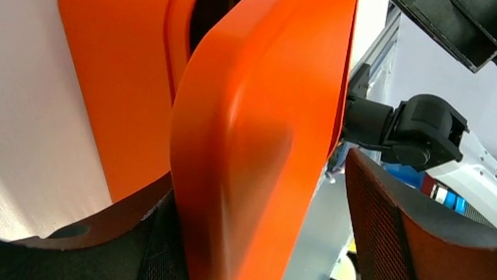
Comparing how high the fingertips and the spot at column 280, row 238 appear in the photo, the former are higher.
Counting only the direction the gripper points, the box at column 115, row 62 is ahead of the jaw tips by 0.019 m.
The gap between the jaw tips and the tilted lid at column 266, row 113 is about 0.047 m.
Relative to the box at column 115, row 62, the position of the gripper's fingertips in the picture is lower.
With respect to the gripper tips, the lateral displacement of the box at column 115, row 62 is 0.057 m to the left.
